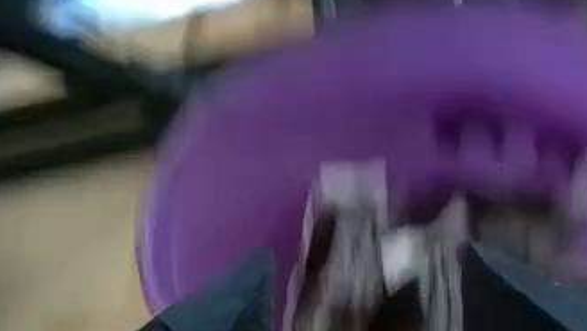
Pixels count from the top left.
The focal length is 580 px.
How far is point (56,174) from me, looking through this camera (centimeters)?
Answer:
38.9 centimeters
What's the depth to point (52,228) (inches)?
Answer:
13.9 inches
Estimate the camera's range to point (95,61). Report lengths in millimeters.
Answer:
325 millimeters
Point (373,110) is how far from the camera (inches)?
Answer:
8.5 inches
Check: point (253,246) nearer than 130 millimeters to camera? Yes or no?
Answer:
no
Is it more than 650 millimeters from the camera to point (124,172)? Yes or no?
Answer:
no
